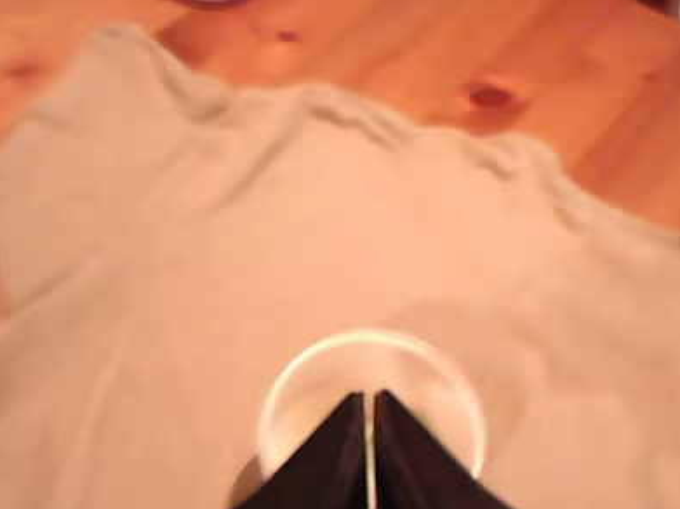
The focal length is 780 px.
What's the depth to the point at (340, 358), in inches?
Around 12.4 inches.
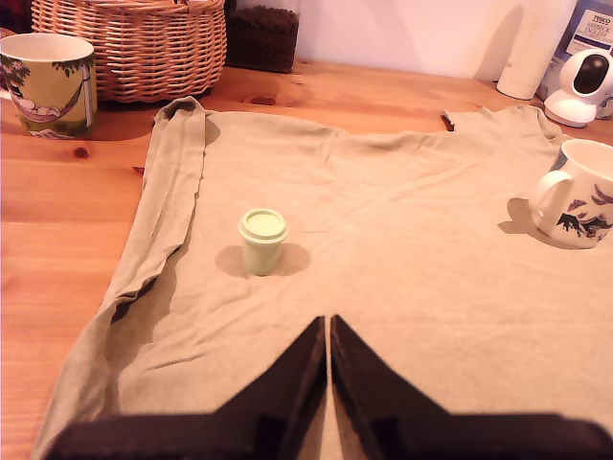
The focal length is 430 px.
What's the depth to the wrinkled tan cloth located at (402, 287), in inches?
Around 13.2 inches.
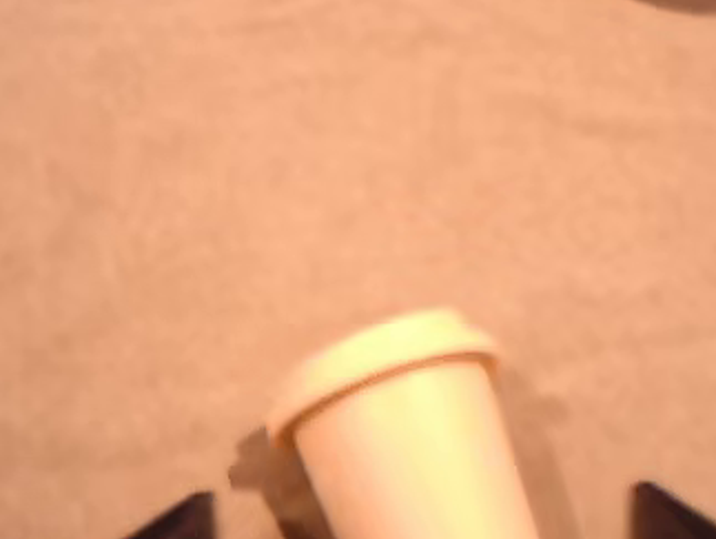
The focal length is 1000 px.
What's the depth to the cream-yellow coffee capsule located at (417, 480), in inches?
Around 5.2 inches.
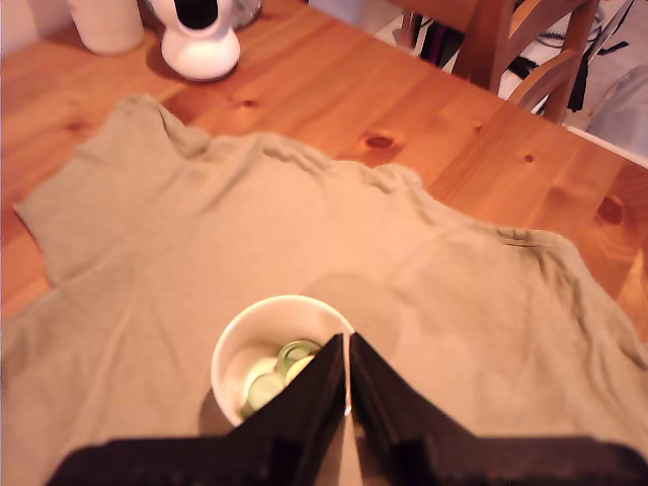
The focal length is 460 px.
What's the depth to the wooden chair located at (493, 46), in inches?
Around 21.1 inches.
